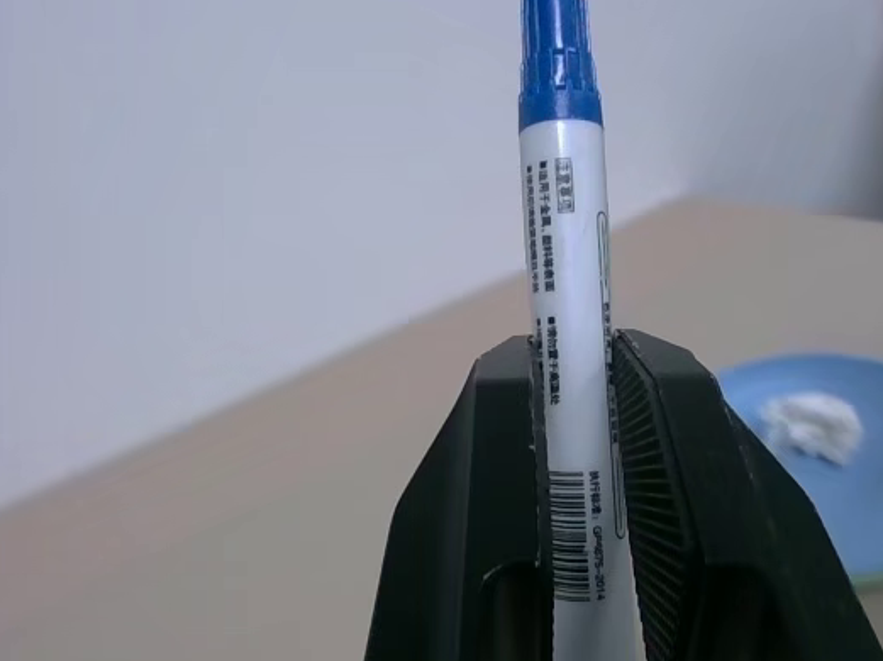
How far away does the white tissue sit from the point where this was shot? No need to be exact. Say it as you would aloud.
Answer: Forty centimetres.
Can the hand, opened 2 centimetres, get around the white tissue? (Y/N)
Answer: N.
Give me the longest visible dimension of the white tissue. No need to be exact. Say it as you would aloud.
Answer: Six centimetres.
